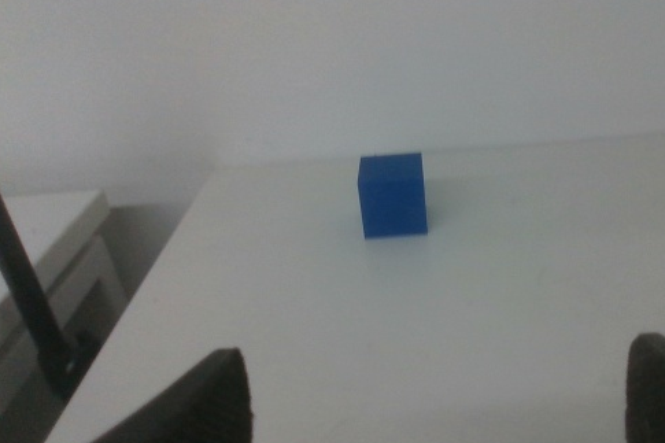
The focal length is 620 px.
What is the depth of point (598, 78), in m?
0.606
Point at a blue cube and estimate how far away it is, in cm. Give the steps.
Location: (395, 195)
Endpoints: (388, 156), (395, 236)
Apparent size = √((395 - 388)² + (236 - 156)²) = 80 px
Actual size ≈ 6.7 cm
Distance from the camera = focal length × actual size / apparent size = 620 × 6.7 / 80 = 51.9 cm
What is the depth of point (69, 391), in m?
0.459
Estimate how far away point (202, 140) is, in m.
0.628
